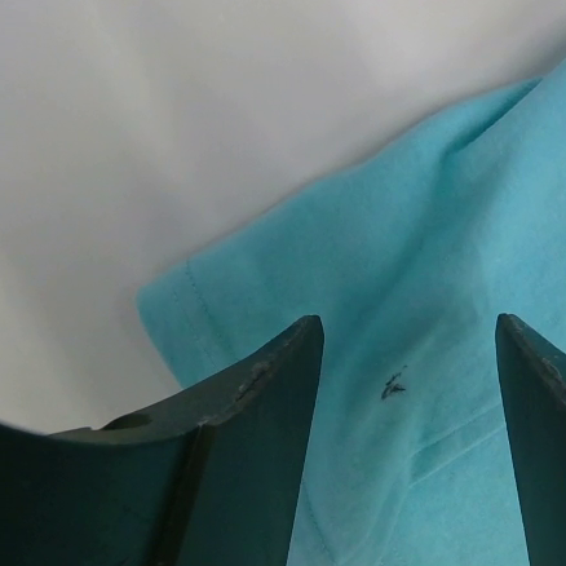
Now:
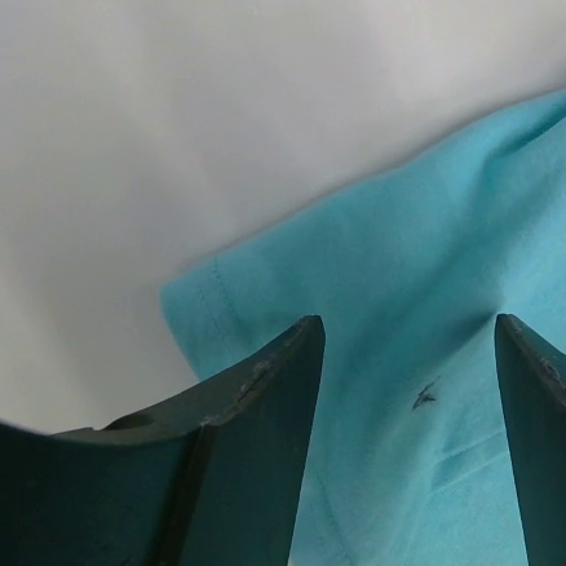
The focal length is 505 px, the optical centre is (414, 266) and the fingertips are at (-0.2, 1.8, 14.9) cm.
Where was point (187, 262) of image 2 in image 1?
[162, 266]
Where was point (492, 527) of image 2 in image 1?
[480, 513]
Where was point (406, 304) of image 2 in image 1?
[372, 295]
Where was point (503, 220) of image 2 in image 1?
[459, 208]
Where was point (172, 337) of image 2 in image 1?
[149, 339]
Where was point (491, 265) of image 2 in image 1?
[452, 253]
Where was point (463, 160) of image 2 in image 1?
[422, 153]
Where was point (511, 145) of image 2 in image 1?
[465, 136]
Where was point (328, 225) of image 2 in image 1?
[296, 222]
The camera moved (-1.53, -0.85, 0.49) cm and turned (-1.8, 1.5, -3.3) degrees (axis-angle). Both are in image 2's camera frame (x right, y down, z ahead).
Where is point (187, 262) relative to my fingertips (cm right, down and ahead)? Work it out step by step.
Same point in image 1: (162, 266)
Lens distortion: small
With the camera's turn undone = (162, 266) rotated by (1.8, -1.5, 3.3) degrees = (146, 235)
Shift in x = 146 - 187 = -41 px
Pixels from centre = 146 - 414 = -268 px
Depth = (focal length * move right - pixels from centre * move ahead) / shift = (505 * (-1.53) - (-268) * 0.49) / (-41) = (-772.65 - (-131.32)) / (-41) = -641.33 / (-41) = 15.6 cm
Right of the camera = (x - centre x) * depth / focal length = (187 - 414) * 15.6 / 505 = -7.0 cm
Down from the camera = (y - centre y) * depth / focal length = (262 - 266) * 15.6 / 505 = -0.1 cm
From the fingertips = (right, down, depth) - fingertips = (-7.0, -0.1, 15.6) - (-0.2, 1.8, 14.9) = (-6.8, -1.9, 0.7) cm
Between the fingers? no
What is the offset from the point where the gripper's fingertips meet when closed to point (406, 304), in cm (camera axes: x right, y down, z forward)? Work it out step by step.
Same point in image 1: (372, 295)
Lens distortion: small
With the camera's turn undone = (372, 295) rotated by (1.8, -1.5, 3.3) degrees = (358, 276)
Shift in x = 358 - 406 = -48 px
Pixels from centre = 358 - 414 = -56 px
Depth = (focal length * move right - pixels from centre * move ahead) / shift = (505 * (-1.53) - (-56) * 0.49) / (-48) = (-772.65 - (-27.44)) / (-48) = -745.21 / (-48) = 15.5 cm
Right of the camera = (x - centre x) * depth / focal length = (406 - 414) * 15.5 / 505 = -0.2 cm
Down from the camera = (y - centre y) * depth / focal length = (304 - 266) * 15.5 / 505 = 1.2 cm
From the fingertips = (right, down, depth) - fingertips = (-0.2, 1.2, 15.5) - (-0.2, 1.8, 14.9) = (0.0, -0.6, 0.6) cm
Between the fingers? maybe
